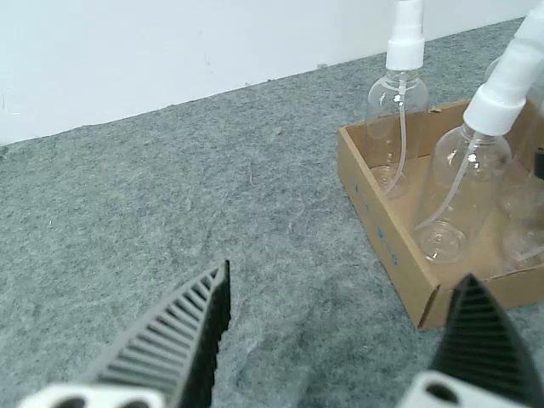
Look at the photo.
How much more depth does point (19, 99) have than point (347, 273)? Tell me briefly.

Looks like 14.4 cm.

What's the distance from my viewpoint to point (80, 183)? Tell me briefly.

Somewhere near 36.8 cm.

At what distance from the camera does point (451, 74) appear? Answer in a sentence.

Its depth is about 43.9 cm.

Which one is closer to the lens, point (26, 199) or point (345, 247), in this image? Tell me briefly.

Point (345, 247), by the look of it.

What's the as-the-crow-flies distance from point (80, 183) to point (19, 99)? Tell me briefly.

Roughly 14.0 cm in a straight line.

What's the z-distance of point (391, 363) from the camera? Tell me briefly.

Somewhere near 23.2 cm.

